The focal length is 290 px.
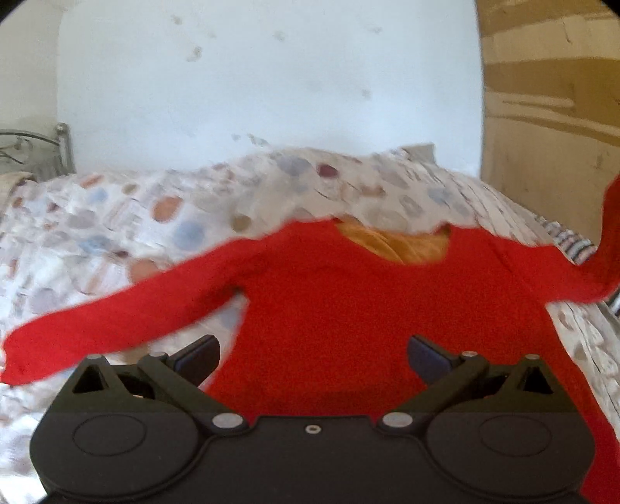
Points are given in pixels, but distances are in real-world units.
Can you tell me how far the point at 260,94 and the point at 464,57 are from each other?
103.3 centimetres

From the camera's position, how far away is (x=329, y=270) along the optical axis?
33.2 centimetres

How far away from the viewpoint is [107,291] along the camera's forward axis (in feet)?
1.160

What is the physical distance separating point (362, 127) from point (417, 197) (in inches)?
34.40

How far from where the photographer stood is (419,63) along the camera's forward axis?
1052mm

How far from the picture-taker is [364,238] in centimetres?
39.9

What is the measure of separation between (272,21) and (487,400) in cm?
150.7

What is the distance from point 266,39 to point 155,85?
1.976ft

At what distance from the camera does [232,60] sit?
3.500ft

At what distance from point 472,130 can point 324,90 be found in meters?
0.762

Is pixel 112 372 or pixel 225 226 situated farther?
pixel 225 226

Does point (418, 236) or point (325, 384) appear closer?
point (325, 384)

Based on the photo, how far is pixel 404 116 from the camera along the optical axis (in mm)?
1192

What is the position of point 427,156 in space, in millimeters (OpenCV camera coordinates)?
(469, -460, 1066)

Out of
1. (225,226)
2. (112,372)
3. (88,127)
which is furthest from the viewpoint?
(88,127)

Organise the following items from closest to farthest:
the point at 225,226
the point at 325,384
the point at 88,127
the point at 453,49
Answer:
the point at 325,384, the point at 225,226, the point at 453,49, the point at 88,127

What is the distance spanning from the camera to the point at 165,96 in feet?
3.702

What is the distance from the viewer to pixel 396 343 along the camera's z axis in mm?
246

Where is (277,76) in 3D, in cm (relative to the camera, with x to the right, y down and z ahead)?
(-16.7, -87.7, 111.5)

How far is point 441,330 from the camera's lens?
0.848ft

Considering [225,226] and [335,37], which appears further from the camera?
[335,37]

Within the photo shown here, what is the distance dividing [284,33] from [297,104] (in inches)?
14.85

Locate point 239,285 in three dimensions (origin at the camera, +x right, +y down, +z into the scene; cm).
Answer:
(-8.7, 2.0, 33.4)
